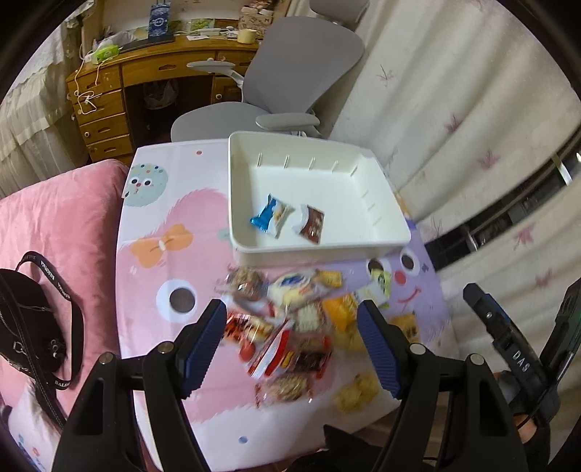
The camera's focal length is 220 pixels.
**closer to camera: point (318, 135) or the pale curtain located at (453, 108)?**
the pale curtain located at (453, 108)

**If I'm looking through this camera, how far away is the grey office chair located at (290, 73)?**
67.5 centimeters

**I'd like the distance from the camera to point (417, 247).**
51.9 centimeters

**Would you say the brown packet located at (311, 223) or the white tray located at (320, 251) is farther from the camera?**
the brown packet

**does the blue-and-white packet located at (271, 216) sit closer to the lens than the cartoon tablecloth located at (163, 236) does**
nope

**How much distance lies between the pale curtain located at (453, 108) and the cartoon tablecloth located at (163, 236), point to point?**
66.9 centimeters

